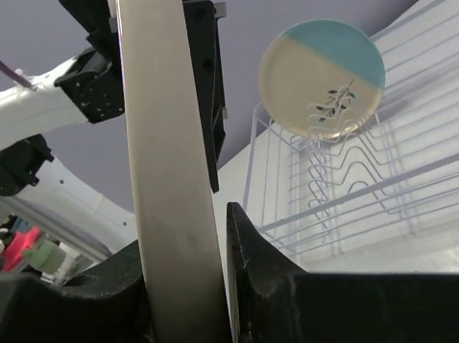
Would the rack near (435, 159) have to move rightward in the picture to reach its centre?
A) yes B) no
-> B
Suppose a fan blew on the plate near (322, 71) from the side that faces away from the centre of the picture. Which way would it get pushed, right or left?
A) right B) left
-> B
